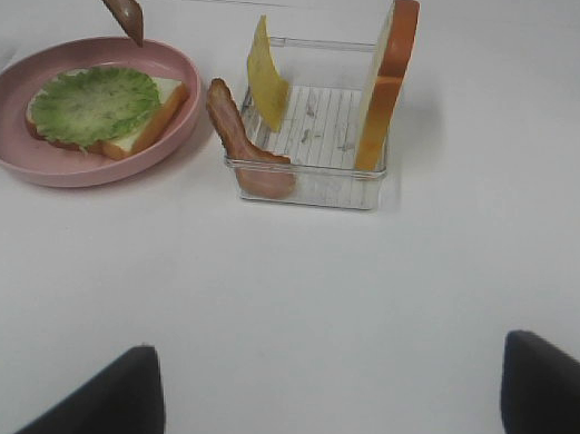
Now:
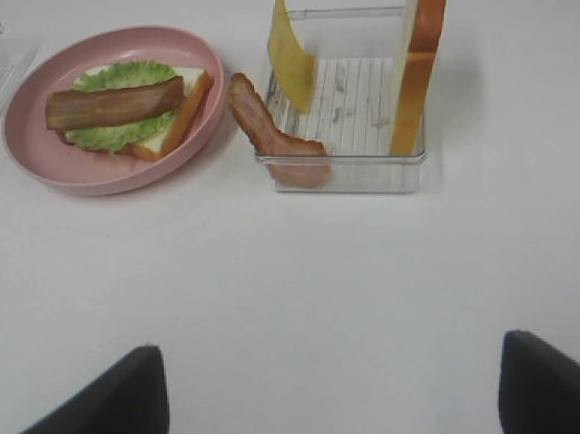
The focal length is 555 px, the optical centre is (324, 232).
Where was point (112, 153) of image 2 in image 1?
[82, 147]
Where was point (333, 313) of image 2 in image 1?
[287, 313]
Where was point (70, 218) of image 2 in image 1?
[32, 207]
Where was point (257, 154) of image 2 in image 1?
[228, 157]
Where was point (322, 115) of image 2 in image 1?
[291, 134]
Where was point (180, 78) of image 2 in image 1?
[158, 86]
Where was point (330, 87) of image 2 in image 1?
[301, 111]
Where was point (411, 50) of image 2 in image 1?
[381, 74]
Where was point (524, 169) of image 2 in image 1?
[475, 198]
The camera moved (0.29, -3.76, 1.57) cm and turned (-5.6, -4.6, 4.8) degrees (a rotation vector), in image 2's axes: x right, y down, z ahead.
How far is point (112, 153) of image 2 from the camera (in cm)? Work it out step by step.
In image 1: (82, 147)
Lens distortion: small
Corrected for the turn = (82, 147) rotated by (5.6, 4.6, -4.8) degrees = (121, 113)
Parallax in y = 113 - 153 = -40 px
Pixels from centre = 113 - 232 = -119 px
Depth = (focal length * move down - pixels from centre * move ahead) / parallax = (555 * (-3.76) - (-119) * 1.57) / (-40) = (-2086.8 - (-186.83)) / (-40) = -1899.97 / (-40) = 47.5 cm
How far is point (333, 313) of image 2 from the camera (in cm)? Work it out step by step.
In image 1: (287, 313)
Lens distortion: small
Corrected for the turn = (287, 313) rotated by (5.6, 4.6, -4.8) degrees = (336, 259)
Parallax in y = 259 - 313 = -54 px
Pixels from centre = 259 - 232 = 27 px
Depth = (focal length * move down - pixels from centre * move ahead) / parallax = (555 * (-3.76) - 27 * 1.57) / (-54) = (-2086.8 - 42.39) / (-54) = -2129.19 / (-54) = 39.4 cm
